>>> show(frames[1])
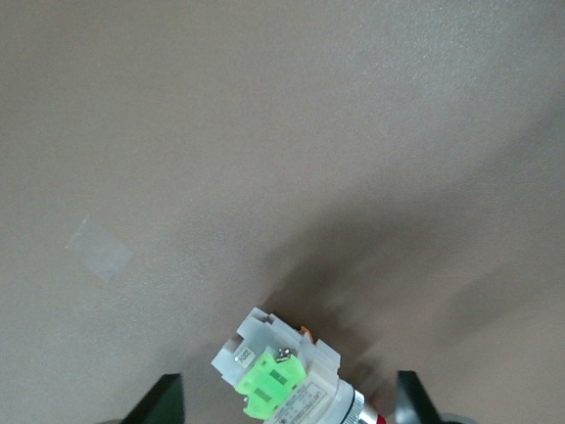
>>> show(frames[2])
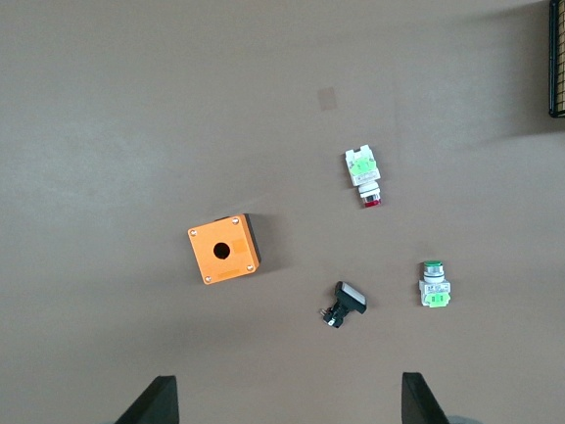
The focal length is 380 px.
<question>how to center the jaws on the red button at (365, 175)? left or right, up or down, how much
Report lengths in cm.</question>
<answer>7.7 right, 11.7 up</answer>
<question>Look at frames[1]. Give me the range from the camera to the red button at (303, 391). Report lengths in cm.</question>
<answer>16.3</answer>
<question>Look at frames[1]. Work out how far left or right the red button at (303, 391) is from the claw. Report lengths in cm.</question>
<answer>0.5 right</answer>
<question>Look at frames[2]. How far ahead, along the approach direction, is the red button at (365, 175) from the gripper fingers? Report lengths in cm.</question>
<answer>36.6</answer>
